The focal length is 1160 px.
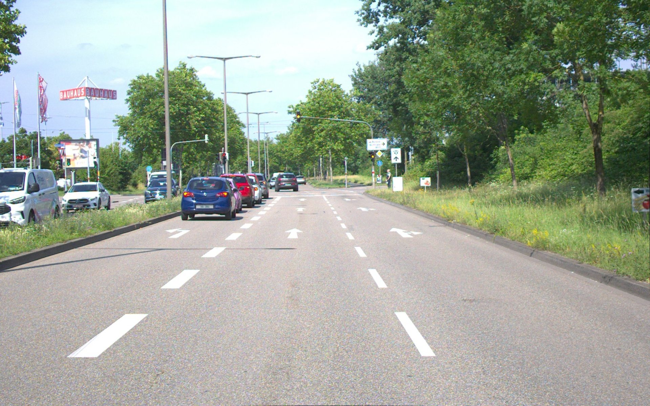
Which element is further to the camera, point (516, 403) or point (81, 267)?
point (81, 267)

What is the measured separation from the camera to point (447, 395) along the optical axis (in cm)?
821

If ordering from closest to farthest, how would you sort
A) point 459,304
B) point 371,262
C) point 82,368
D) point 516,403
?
point 516,403, point 82,368, point 459,304, point 371,262

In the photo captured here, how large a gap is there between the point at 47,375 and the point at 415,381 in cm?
284

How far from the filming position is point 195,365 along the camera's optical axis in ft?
31.0

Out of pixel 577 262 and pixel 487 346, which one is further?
pixel 577 262

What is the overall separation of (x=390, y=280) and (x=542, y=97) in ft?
66.3

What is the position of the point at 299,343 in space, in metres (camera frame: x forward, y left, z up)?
(10.82, 0.22, -1.34)

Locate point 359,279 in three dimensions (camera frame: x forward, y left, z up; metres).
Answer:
(17.19, -0.54, -1.19)

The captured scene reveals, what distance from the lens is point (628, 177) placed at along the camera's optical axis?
129 ft

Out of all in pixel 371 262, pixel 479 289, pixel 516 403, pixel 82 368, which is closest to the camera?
pixel 516 403

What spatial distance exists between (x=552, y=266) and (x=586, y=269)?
1.31 metres

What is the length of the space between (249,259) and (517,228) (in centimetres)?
733

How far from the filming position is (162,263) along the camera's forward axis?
20.3 metres

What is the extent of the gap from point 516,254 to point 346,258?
3280 millimetres

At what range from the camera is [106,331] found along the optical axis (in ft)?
37.9

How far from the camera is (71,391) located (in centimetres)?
833

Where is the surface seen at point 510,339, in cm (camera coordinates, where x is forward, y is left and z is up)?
(1094, -177, -131)

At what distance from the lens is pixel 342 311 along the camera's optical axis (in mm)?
13306

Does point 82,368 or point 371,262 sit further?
point 371,262

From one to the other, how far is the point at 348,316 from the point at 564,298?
3.27m

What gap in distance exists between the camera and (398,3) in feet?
225

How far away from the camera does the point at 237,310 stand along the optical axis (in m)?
13.4
